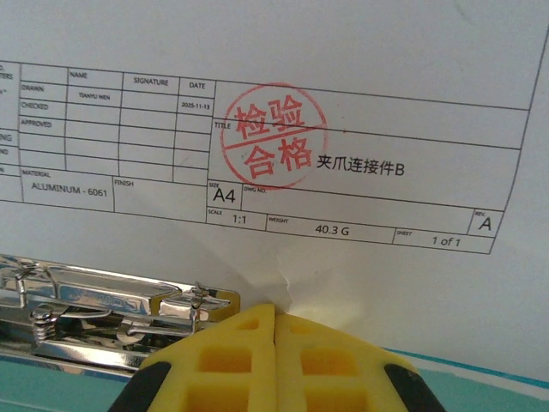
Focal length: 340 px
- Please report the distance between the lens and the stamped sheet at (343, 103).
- 83 mm
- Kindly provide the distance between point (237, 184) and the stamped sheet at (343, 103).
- 34 mm
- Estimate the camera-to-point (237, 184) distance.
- 89 mm
